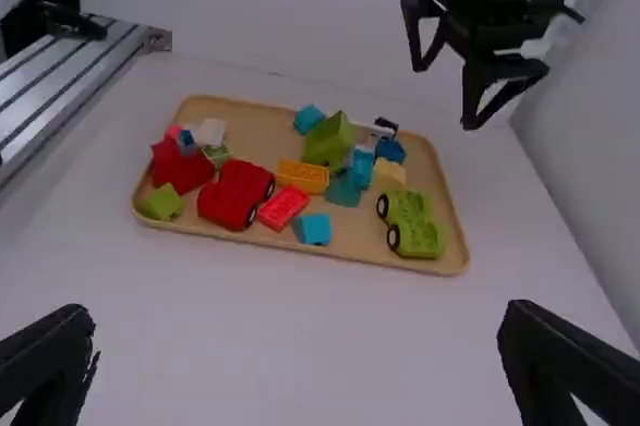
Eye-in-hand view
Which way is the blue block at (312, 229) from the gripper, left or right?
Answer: Right.
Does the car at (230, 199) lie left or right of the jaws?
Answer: Left.
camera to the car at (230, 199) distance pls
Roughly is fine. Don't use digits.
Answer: Four hundred fifty-seven millimetres.
